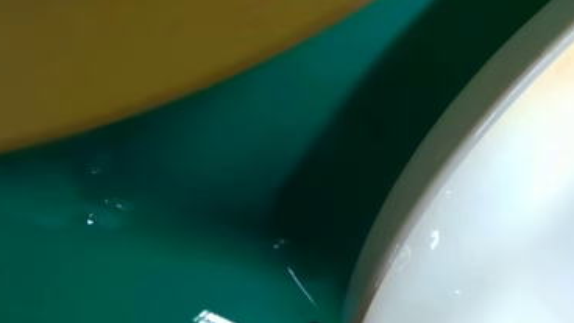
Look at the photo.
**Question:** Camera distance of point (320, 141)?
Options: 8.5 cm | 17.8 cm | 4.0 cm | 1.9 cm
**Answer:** 8.5 cm

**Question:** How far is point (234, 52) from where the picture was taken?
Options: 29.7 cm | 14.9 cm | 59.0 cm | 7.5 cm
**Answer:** 7.5 cm

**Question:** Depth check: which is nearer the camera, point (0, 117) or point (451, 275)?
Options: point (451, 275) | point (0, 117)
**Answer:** point (0, 117)

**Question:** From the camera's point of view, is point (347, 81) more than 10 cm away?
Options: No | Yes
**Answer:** No

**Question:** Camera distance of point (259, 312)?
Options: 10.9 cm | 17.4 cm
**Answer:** 10.9 cm

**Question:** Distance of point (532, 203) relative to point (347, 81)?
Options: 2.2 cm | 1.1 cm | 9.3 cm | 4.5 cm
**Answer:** 4.5 cm

